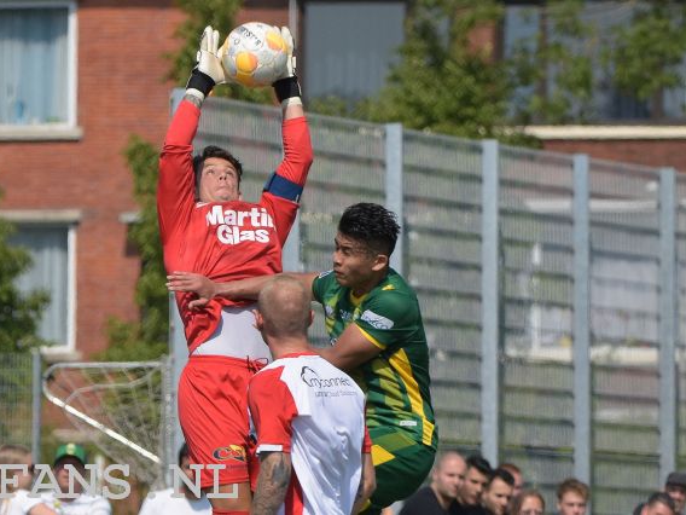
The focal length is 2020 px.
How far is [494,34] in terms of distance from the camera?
31.6 meters

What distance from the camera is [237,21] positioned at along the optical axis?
98.8 feet

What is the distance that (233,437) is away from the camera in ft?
34.7

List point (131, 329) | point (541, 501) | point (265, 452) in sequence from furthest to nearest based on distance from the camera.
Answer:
point (131, 329) → point (541, 501) → point (265, 452)

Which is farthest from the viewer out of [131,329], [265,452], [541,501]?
[131,329]

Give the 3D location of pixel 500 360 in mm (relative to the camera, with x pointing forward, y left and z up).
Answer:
(17375, -1356, -889)

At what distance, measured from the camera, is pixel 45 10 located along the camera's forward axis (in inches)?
1262

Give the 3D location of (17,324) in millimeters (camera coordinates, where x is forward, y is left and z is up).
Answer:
(27493, 4453, -917)

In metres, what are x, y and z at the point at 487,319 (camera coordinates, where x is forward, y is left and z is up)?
(17.22, -1.23, -0.53)

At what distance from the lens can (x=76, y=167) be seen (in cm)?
3184

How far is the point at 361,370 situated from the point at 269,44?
1.96 meters

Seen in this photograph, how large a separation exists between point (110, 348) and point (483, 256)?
11.6m

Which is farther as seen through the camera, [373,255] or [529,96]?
[529,96]

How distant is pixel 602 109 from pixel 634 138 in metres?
0.70

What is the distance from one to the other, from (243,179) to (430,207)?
2.17 metres

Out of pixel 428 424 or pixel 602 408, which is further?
pixel 602 408

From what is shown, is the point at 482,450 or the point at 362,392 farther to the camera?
the point at 482,450

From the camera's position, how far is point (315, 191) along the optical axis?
16.3 meters

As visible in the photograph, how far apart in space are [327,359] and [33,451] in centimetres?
1063

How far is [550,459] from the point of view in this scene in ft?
58.6

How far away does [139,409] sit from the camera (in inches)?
772

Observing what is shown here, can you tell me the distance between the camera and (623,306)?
1849 centimetres

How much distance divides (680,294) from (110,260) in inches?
570
